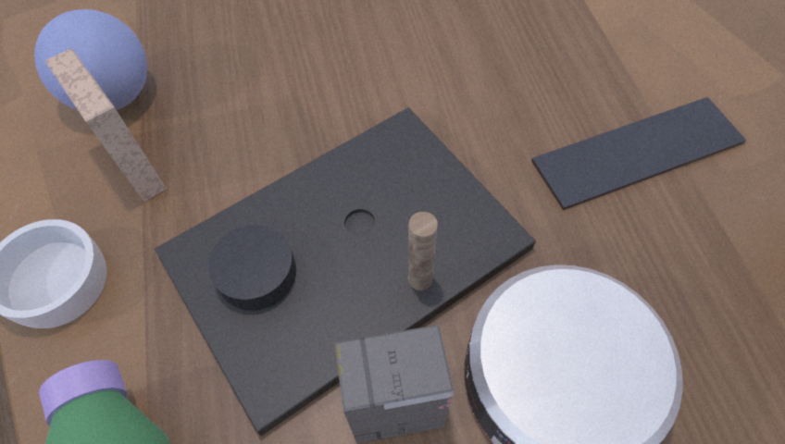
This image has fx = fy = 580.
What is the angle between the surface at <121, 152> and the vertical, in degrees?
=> about 0°
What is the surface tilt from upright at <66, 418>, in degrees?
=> about 63°
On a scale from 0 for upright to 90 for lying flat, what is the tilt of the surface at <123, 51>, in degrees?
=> about 27°
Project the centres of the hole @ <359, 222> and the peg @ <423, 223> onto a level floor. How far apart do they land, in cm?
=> about 4 cm
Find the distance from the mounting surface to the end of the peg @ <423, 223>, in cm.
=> about 5 cm
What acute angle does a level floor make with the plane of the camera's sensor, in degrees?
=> about 30°
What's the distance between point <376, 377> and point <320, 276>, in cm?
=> about 9 cm
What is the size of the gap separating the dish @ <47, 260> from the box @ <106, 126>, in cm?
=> about 3 cm
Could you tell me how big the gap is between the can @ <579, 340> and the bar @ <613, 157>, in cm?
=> about 5 cm
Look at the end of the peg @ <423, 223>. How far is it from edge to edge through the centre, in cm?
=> about 1 cm
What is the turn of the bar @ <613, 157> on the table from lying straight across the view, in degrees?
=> about 22°
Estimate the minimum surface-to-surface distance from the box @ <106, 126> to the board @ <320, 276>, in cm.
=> about 4 cm
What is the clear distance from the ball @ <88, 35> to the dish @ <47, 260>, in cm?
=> about 7 cm
